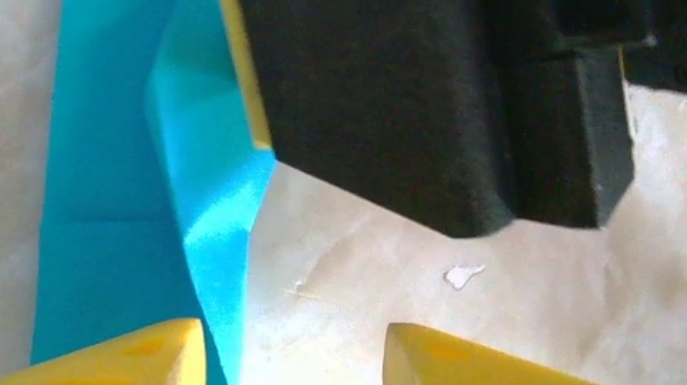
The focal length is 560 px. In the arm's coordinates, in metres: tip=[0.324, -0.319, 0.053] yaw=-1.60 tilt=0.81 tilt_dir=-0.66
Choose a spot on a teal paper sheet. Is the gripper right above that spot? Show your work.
Teal paper sheet: at (160, 176)
Spot straight below the gripper: (216, 324)
Error right in the picture ≈ -0.013 m
Error up in the picture ≈ 0.032 m
Picture right, in the arm's axes = (cos(yaw), sin(yaw)) = (cos(-1.60), sin(-1.60)) = (-0.029, -1.000)
Picture up, in the arm's axes = (-sin(yaw), cos(yaw)) = (1.000, -0.029)
Move = error right · picture right + error up · picture up = -0.013 · (-0.029, -1.000) + 0.032 · (1.000, -0.029) = (0.032, 0.012) m
Goal = tip + move = (0.324, -0.319) + (0.032, 0.012) = (0.356, -0.307) m
Length of the move = √(0.032² + 0.012²) = 0.034 m
Lined up (within 0.02 m)? 0.034 ≥ 0.02, so no
